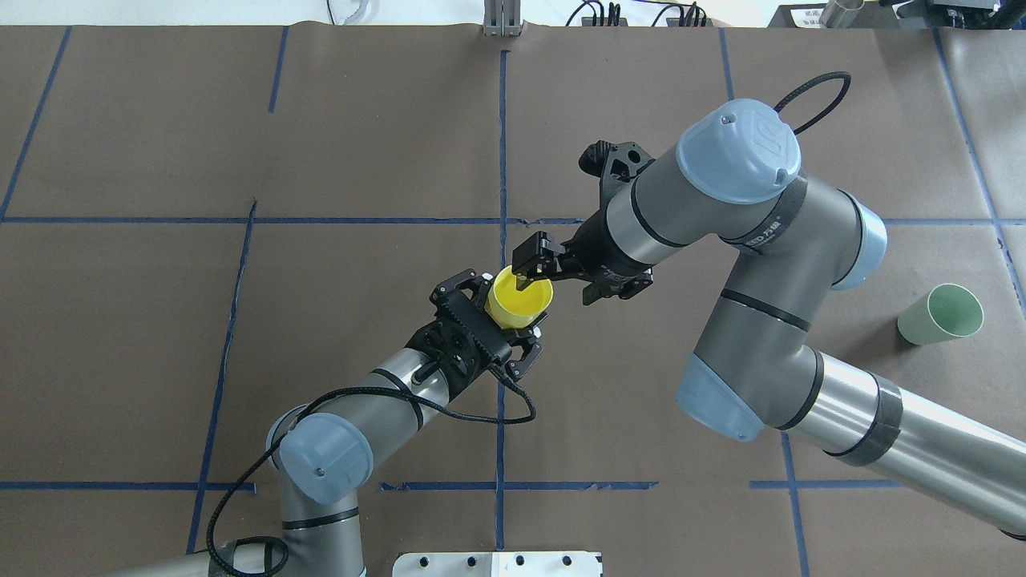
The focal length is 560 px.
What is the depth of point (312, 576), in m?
0.534
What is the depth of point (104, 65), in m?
1.000
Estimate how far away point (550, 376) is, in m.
0.812
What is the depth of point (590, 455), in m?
0.770
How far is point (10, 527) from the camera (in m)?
0.732
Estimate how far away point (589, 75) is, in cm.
100.1
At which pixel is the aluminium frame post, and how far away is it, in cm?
(502, 18), 99.2 cm
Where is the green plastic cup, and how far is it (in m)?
(947, 311), 0.811 m
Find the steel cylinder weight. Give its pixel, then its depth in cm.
(836, 14), 107.6 cm
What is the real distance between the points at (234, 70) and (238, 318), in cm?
47.1
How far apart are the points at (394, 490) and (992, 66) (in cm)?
126.2
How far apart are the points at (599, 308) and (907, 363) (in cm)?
45.4
